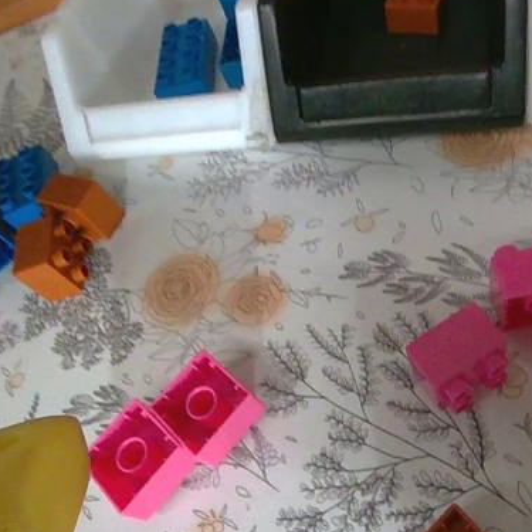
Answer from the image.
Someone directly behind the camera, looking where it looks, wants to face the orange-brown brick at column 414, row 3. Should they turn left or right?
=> Right
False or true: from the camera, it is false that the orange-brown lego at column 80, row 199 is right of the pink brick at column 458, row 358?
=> True
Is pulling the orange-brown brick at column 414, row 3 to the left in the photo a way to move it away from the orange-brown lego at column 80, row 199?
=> No
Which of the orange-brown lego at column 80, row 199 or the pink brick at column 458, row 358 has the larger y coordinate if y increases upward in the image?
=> The orange-brown lego
